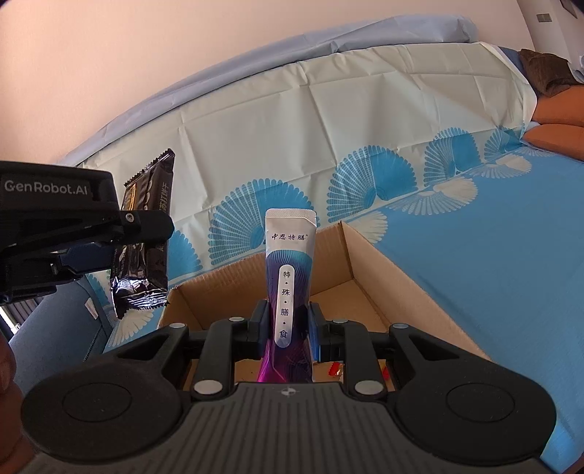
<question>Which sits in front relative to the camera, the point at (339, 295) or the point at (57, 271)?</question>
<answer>The point at (57, 271)</answer>
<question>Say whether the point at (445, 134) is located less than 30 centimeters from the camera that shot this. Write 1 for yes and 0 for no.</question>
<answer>0</answer>
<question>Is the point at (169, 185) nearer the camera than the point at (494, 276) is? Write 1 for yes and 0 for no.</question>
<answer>1</answer>
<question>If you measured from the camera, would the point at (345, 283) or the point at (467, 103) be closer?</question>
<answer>The point at (345, 283)</answer>
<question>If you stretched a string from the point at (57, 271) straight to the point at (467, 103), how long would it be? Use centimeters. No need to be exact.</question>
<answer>102 centimeters</answer>
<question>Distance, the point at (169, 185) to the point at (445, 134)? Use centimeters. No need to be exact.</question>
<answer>78 centimeters</answer>
